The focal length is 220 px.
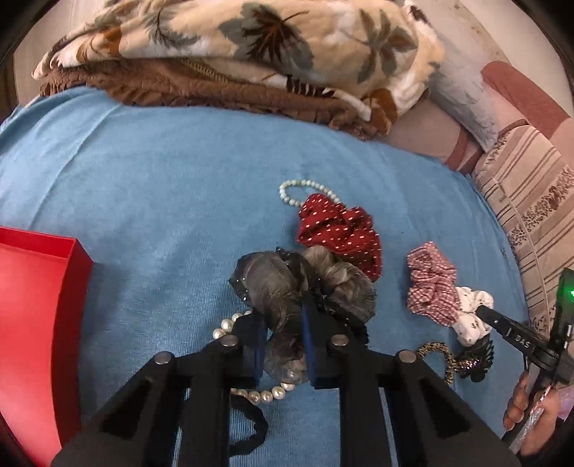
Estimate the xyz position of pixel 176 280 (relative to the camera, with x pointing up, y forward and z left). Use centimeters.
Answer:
(-2.9, 15.0, 8.2)

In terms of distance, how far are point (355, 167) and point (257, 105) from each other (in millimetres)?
186

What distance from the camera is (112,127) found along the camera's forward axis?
0.691 feet

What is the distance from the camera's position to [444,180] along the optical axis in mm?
409

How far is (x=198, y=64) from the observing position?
0.789 ft

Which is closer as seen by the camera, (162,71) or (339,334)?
(339,334)

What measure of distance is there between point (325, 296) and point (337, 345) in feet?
0.19

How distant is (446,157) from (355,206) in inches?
18.59

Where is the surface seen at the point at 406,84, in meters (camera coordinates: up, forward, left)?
(0.282, 0.277, -0.218)

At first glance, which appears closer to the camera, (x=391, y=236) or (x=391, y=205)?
(x=391, y=236)

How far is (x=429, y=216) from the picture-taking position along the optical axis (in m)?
0.30

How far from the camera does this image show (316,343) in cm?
7.9

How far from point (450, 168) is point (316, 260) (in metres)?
0.61

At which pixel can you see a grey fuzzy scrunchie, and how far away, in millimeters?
[272,287], 113 millimeters

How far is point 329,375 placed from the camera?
64mm

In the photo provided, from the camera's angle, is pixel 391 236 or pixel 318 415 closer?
pixel 318 415

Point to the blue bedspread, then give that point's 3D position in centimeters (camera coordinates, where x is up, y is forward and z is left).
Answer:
(150,187), at (5.4, 18.4, 13.2)

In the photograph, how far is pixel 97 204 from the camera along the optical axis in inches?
6.11

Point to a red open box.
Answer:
(39,305)

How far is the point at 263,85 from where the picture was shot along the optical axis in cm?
28.2
